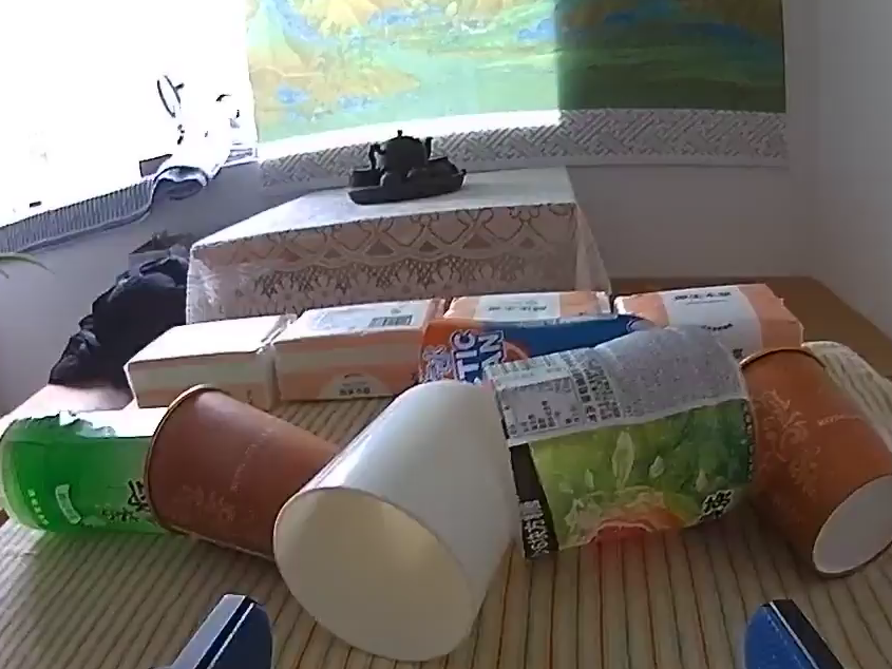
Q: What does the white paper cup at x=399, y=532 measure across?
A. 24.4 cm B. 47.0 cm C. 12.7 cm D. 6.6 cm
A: D
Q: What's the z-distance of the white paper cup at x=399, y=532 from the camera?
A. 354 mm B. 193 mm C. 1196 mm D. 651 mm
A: B
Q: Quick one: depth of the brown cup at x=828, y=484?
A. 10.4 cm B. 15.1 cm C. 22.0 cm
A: C
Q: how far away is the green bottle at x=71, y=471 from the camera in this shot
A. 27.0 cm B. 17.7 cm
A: A
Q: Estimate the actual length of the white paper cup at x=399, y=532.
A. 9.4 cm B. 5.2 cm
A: A
